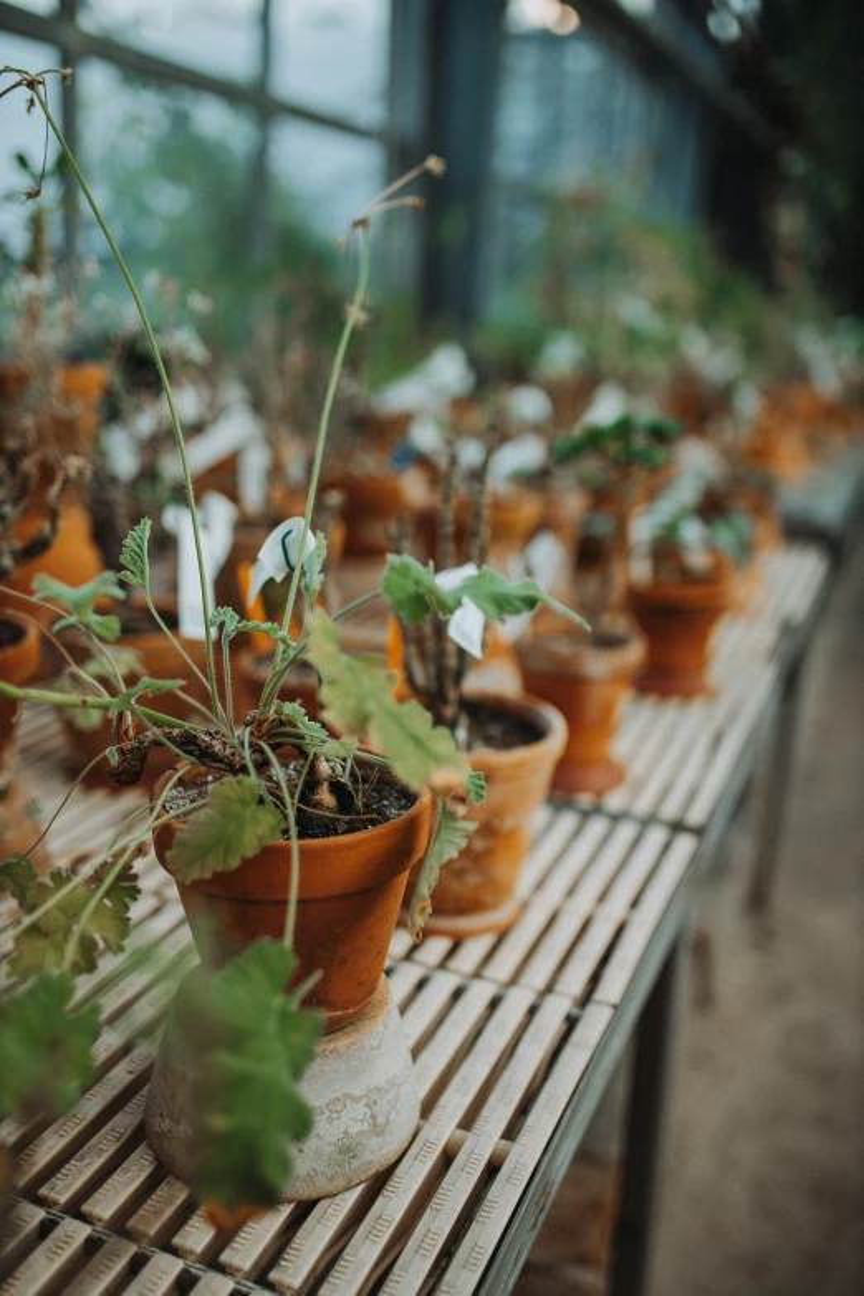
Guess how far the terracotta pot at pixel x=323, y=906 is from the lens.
roughly 768 millimetres
